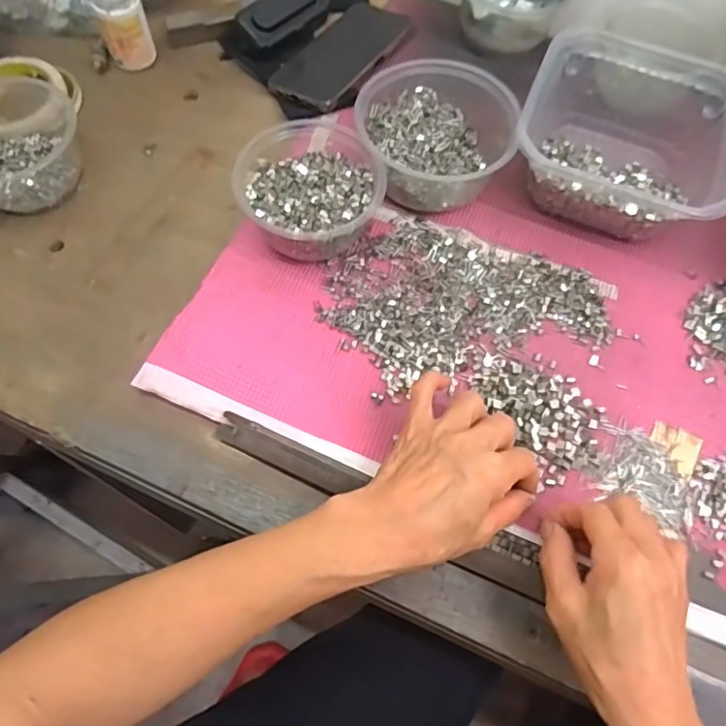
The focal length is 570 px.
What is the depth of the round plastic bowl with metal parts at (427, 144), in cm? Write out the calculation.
Opposite edges: (353, 116), (519, 116)
True size ≈ 14.4 cm
Size in the image = 519 - 353 = 166 px
Distance = focal length · true size / size in the image = 570 · 14.4 / 166 = 49.4 cm
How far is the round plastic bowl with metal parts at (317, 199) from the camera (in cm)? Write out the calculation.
Opposite edges: (231, 185), (386, 185)
True size ≈ 12.7 cm
Size in the image = 386 - 231 = 155 px
Distance = focal length · true size / size in the image = 570 · 12.7 / 155 = 46.7 cm
